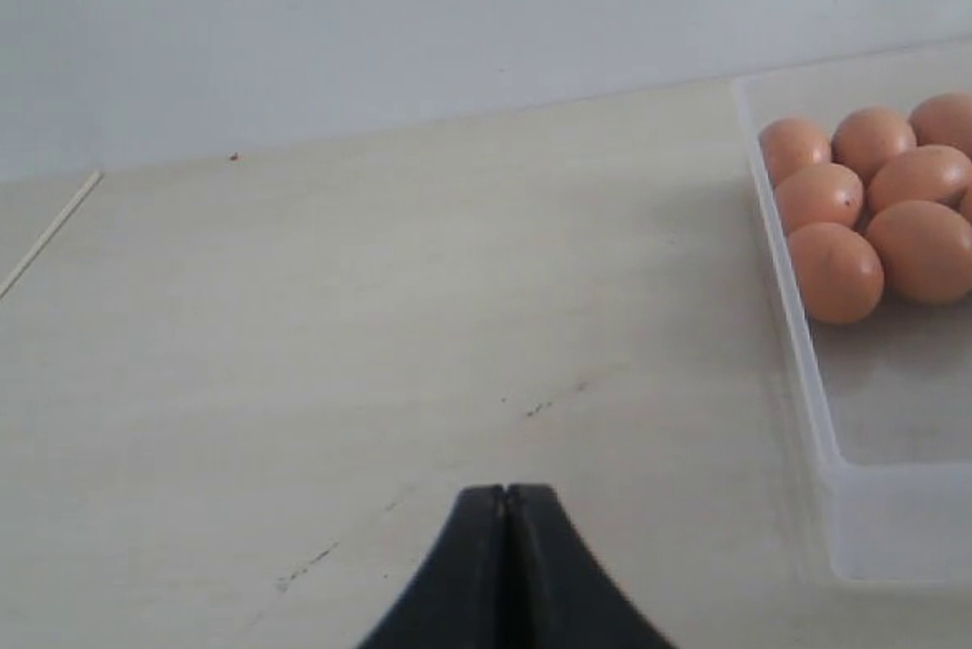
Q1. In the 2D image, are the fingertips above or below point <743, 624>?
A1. above

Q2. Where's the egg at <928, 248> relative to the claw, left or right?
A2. right

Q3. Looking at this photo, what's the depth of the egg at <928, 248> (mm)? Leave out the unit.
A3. 354

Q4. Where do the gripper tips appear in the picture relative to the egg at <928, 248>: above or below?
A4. below

